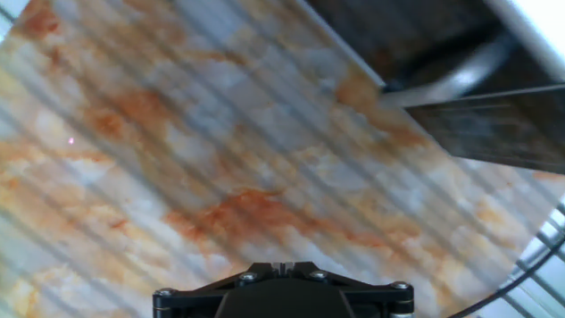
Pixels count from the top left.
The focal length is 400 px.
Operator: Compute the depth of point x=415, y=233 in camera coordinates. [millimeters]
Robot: Around 468mm.
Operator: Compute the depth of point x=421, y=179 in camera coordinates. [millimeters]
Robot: Around 464mm.
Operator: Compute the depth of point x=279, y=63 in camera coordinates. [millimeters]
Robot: Around 443mm.
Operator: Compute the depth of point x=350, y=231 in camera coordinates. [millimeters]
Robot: Around 462mm.
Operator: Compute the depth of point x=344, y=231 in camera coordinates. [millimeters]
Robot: Around 462mm.
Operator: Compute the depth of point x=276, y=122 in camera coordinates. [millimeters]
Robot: Around 448mm.
